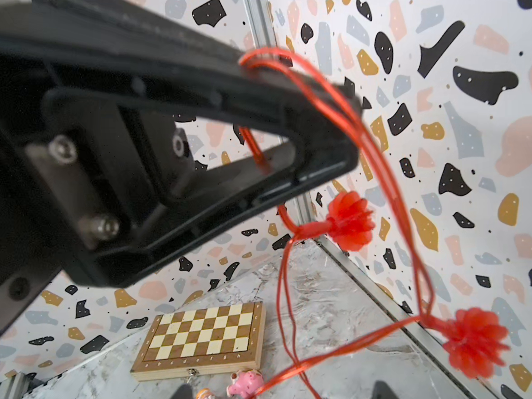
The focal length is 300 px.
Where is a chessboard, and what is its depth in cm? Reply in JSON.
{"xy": [209, 341], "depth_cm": 56.2}
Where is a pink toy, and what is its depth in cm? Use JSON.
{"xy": [246, 380], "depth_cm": 48.4}
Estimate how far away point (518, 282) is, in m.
0.326
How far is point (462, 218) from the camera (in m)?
0.358
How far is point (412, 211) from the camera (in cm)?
43.4
